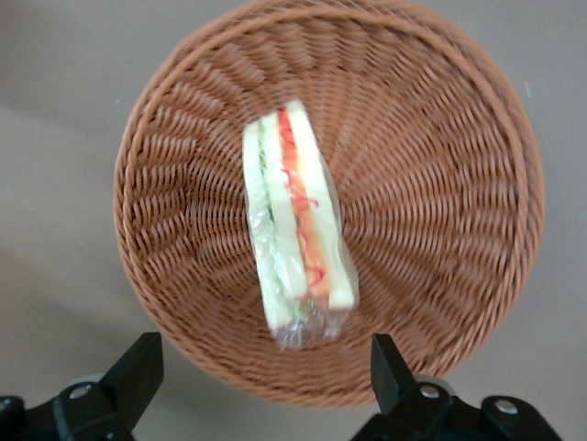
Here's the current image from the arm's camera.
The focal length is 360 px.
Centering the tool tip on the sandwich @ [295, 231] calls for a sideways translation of 12 mm right.
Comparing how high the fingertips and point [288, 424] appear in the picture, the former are higher.
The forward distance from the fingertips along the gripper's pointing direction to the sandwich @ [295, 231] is 39 mm.
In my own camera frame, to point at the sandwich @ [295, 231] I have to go up.
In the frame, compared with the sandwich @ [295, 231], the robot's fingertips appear lower.
